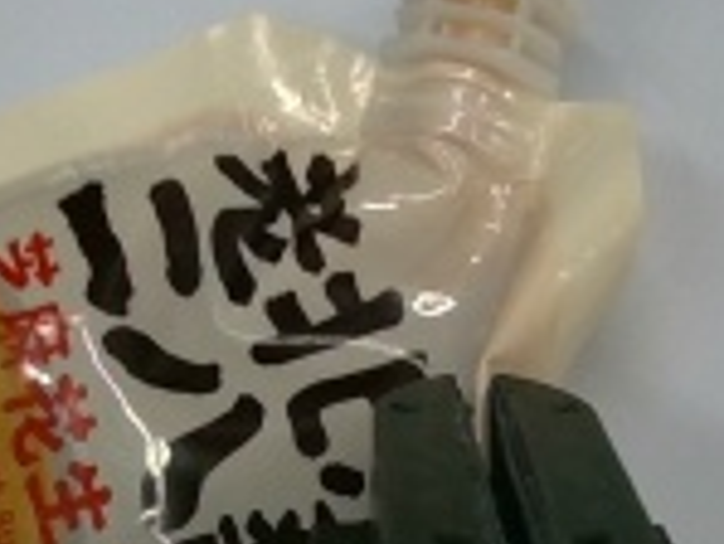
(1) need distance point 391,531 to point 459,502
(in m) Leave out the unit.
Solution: 0.006
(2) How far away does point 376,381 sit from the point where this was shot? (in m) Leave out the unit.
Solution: 0.114
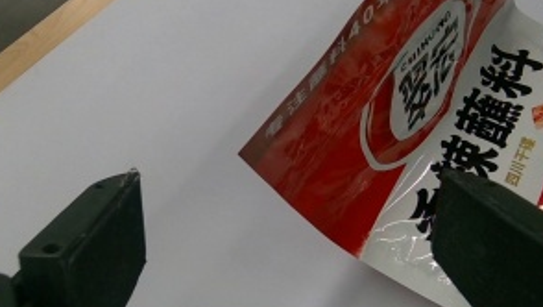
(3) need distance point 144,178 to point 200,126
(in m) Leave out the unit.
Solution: 0.053
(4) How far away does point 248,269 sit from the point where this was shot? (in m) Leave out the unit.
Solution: 0.223
